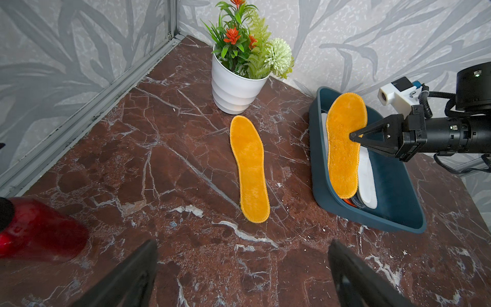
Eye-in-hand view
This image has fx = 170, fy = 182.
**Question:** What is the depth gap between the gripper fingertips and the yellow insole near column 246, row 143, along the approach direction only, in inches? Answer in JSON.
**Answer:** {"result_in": 12}

